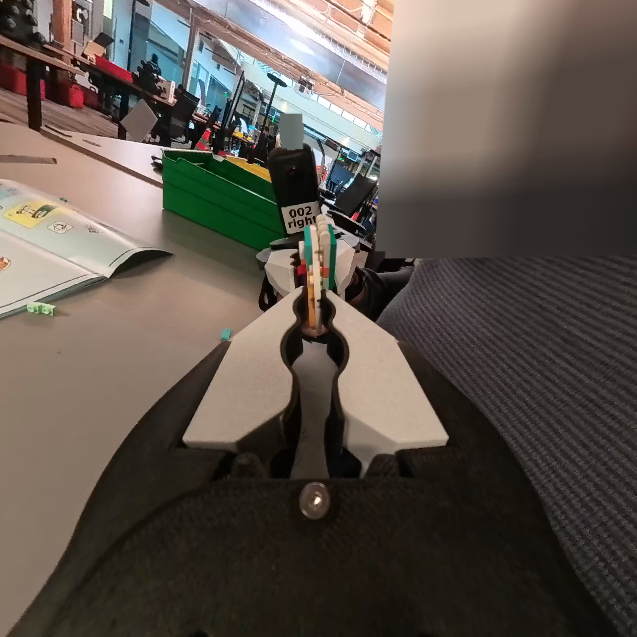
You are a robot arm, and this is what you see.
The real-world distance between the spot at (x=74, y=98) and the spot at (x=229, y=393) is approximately 679.3 centimeters.
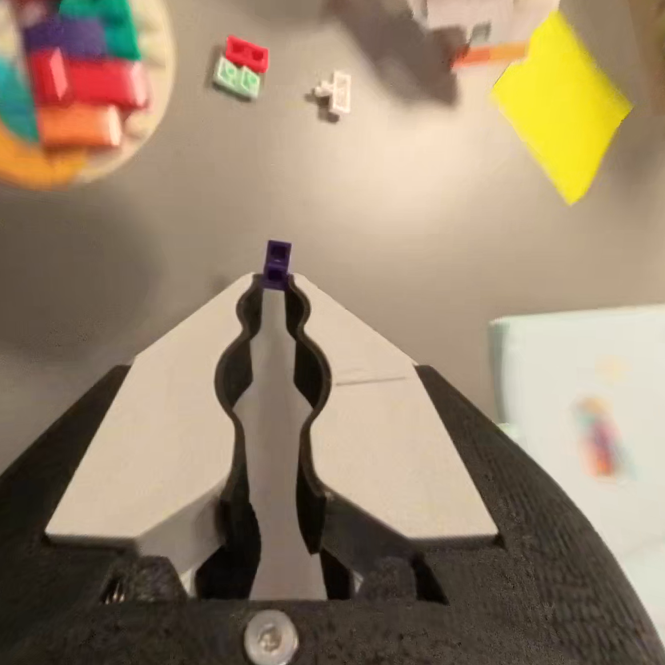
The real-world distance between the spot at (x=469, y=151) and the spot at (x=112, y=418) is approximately 20.7 centimeters.
